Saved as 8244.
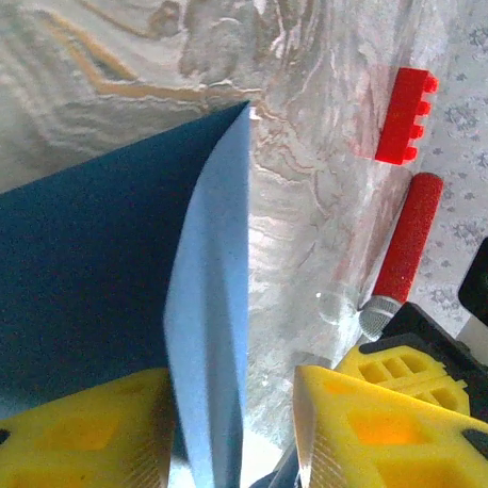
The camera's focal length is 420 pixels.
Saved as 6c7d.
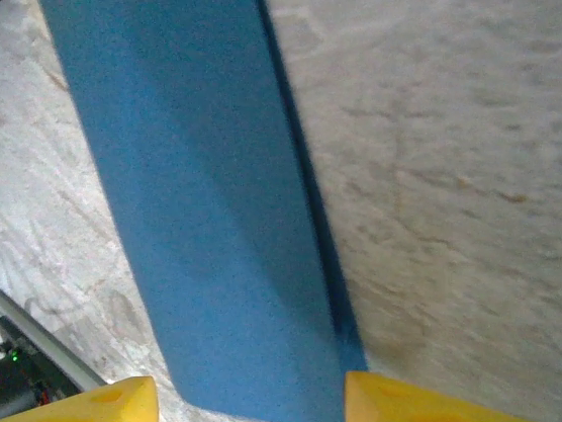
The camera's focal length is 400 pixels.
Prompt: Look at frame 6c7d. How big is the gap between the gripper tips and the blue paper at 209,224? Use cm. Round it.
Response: 5

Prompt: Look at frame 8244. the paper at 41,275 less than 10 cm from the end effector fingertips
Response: Yep.

